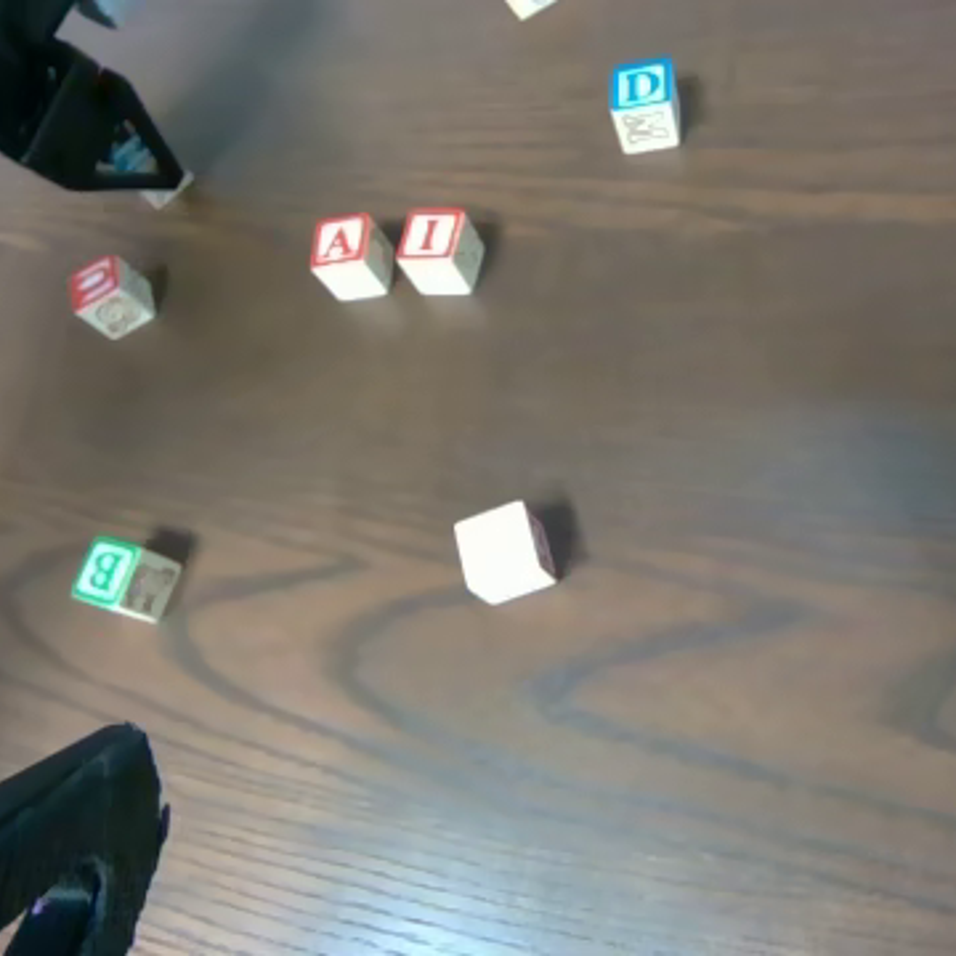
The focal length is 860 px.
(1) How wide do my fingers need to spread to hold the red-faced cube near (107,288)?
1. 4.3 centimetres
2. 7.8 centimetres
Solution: 1
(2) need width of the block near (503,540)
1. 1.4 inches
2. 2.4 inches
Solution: 1
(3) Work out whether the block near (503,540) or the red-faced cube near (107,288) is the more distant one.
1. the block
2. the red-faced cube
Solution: 2
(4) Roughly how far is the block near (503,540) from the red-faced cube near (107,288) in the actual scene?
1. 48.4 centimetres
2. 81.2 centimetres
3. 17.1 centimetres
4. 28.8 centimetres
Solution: 4
